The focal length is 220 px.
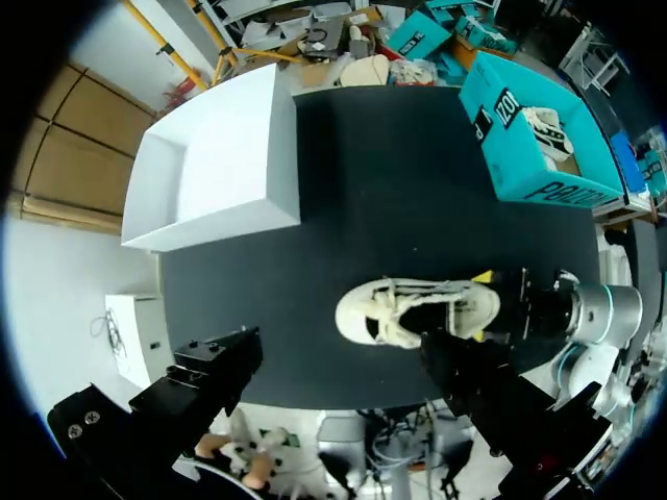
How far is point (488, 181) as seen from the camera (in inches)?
13.69

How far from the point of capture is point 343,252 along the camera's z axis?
37.2cm

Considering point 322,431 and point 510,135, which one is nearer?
point 510,135

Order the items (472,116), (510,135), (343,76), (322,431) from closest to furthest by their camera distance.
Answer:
(510,135) → (472,116) → (322,431) → (343,76)

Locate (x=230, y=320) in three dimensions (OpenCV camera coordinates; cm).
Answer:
(-21.6, 12.9, 38.8)

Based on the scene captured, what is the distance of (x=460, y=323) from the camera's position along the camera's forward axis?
30.3cm

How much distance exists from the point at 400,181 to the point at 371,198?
0.063 metres

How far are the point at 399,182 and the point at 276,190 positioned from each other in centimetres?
21.7

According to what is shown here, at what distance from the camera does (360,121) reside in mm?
391

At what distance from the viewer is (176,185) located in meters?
0.437

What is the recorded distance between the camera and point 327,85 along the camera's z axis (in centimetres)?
116.2

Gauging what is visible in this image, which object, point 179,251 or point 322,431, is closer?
point 179,251

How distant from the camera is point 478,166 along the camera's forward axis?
35.3 cm

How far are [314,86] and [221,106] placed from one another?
1238 millimetres

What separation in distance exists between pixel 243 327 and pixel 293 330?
10.0 centimetres

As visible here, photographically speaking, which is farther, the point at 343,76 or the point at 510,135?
the point at 343,76

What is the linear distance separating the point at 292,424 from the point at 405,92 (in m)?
1.654

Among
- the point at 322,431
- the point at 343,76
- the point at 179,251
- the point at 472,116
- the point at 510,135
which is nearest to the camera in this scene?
the point at 510,135

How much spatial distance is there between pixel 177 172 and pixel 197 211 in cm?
16.8

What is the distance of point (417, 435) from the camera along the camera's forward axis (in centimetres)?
74.7

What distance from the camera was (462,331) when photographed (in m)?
0.293

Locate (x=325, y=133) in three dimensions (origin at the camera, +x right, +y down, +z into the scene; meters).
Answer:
(-0.028, -0.246, 0.397)

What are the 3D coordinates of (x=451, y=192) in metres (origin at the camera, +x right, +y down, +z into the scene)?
(0.206, -0.117, 0.357)
